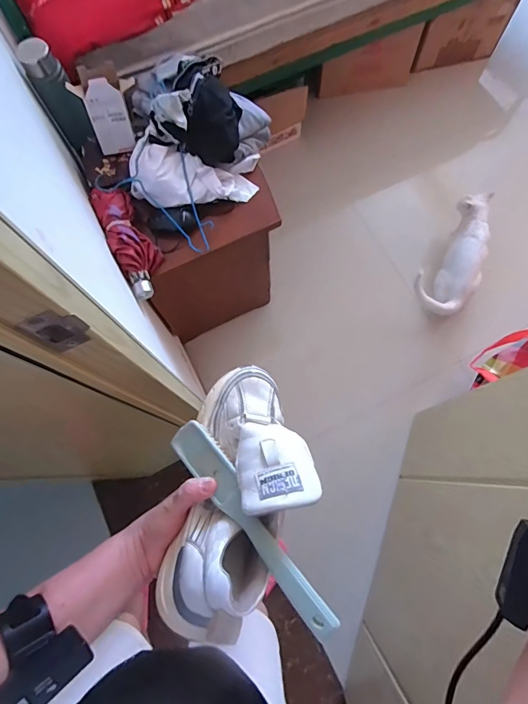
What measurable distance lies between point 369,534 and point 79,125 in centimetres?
128.3

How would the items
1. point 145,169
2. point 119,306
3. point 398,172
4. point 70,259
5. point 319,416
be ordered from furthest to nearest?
point 398,172 > point 319,416 > point 145,169 > point 119,306 > point 70,259

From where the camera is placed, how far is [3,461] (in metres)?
0.583

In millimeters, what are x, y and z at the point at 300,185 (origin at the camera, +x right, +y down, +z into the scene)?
(160, -722, 1753)

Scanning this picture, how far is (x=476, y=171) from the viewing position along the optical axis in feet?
6.599

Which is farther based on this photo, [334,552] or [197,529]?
[334,552]

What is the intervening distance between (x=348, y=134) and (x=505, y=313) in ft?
4.289

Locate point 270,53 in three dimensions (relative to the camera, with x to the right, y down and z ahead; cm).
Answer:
(1.6, -77.0, 104.1)

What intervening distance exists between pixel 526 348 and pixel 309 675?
1.025 m

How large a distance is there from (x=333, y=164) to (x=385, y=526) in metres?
1.439

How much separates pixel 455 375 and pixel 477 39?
1.174 meters

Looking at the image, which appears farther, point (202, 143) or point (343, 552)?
point (343, 552)

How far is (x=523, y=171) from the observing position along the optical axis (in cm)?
193.3

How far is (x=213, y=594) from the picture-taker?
334mm

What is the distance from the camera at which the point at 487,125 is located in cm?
178.8

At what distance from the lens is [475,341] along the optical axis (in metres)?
2.101

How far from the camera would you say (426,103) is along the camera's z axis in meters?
1.633

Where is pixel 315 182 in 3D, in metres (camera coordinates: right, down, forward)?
(0.228, -0.747, 1.777)

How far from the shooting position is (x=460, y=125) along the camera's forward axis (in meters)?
1.787

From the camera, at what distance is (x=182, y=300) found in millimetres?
1187

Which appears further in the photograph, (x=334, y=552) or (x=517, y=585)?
(x=334, y=552)

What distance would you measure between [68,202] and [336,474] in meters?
1.042

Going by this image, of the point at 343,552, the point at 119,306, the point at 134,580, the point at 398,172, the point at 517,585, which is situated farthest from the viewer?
the point at 398,172
